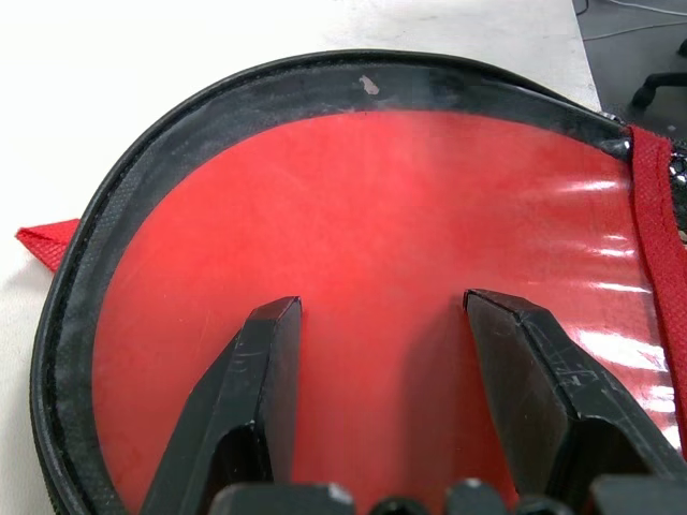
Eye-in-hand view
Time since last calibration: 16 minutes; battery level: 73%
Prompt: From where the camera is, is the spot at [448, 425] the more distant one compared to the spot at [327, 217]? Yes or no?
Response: No.

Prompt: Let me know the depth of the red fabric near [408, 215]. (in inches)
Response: The red fabric near [408, 215] sits about 5.0 in away.

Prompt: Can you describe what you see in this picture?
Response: Two black gripper fingers are above a rounded, shiny red item with a black border, which lies on a pale surface.

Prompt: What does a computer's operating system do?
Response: It manages the computer's hardware and lets other programs run.

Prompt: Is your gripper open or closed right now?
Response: My gripper is open.

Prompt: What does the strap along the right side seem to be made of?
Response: Woven fabric webbing

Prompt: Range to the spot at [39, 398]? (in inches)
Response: Close to 3.5 in.

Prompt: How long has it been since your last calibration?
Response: 16 minutes

